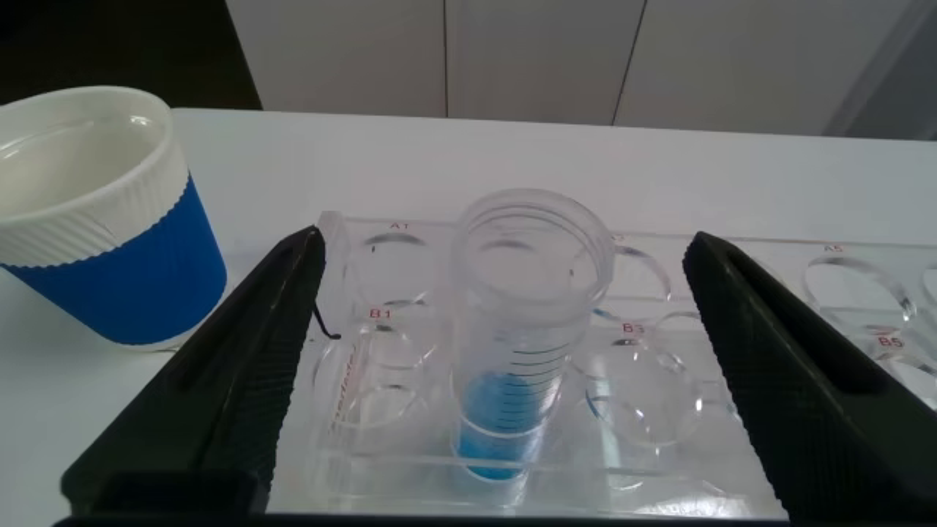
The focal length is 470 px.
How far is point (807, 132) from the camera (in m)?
0.80
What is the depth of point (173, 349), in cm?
20.9
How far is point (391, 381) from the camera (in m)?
0.17
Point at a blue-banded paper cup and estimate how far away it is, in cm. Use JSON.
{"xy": [109, 246], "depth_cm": 15.6}
